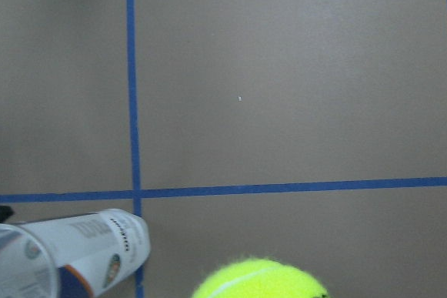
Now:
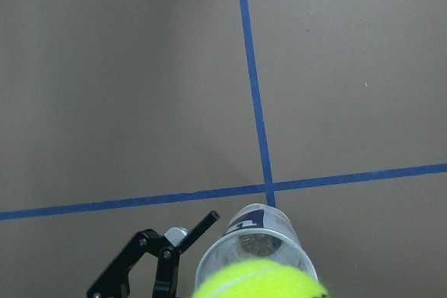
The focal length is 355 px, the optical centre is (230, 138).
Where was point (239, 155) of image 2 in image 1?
[111, 159]
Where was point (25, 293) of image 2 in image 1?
out of view
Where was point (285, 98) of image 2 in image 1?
[161, 106]
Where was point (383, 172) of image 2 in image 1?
[248, 187]
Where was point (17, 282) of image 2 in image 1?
out of view
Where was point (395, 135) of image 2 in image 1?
[263, 150]
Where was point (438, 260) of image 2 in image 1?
hidden
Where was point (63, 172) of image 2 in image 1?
out of view
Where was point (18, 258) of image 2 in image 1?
out of view
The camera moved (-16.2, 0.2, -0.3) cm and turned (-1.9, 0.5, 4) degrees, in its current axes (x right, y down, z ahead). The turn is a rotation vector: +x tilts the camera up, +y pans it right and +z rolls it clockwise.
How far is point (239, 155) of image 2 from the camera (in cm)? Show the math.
Match in image 1: (111, 159)
Lens distortion: small
Without the rotation = (111, 159) rotated by (1.9, -0.5, -4) degrees = (109, 156)
Parallax in x = 109 - 239 = -130 px
Pixels from centre = 109 - 230 = -121 px
Depth = (focal length * move right - pixels from centre * move ahead) / parallax = (355 * (-16.2) - (-121) * (-0.3)) / (-130) = (-5751 - 36.3) / (-130) = -5787.3 / (-130) = 44.5 cm
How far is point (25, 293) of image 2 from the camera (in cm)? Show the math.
Match in image 1: out of view, so can't triangulate
Estimated depth ~ 45.5 cm
